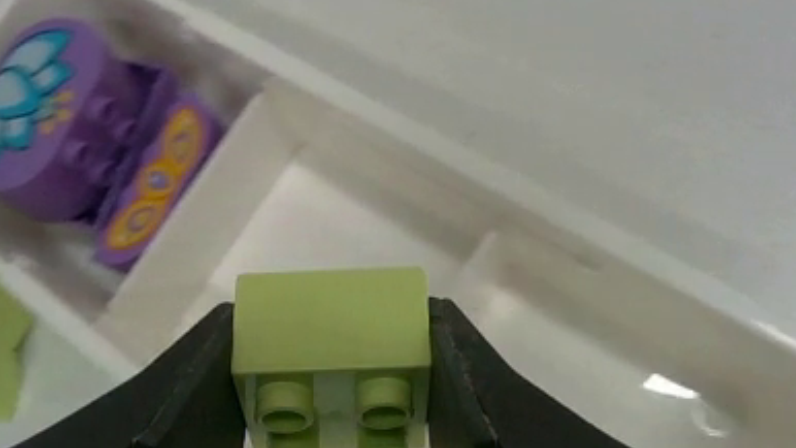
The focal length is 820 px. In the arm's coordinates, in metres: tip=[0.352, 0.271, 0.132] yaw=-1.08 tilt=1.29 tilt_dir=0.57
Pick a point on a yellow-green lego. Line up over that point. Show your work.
Yellow-green lego: at (333, 343)
Where the gripper would land: (338, 319)
Error right in the picture: about 0.005 m
Error up in the picture: about -0.010 m
Picture right, in the arm's axes = (cos(yaw), sin(yaw)) = (cos(-1.08), sin(-1.08)) = (0.471, -0.882)
Picture up, in the arm's axes = (-sin(yaw), cos(yaw)) = (0.882, 0.471)
Move = error right * picture right + error up * picture up = 0.005 * (0.471, -0.882) + (-0.010) * (0.882, 0.471) = (-0.006, -0.009) m
Target = tip + move = (0.352, 0.271) + (-0.006, -0.009) = (0.346, 0.262) m
Length of the move = sqrt((-0.006)^2 + (-0.009)^2) = 0.011 m
Already lined up (within 0.02 m)? 0.011 < 0.02, so yes
